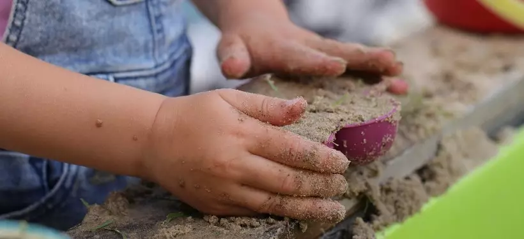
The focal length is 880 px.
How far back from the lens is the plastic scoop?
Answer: 49.4 centimetres.
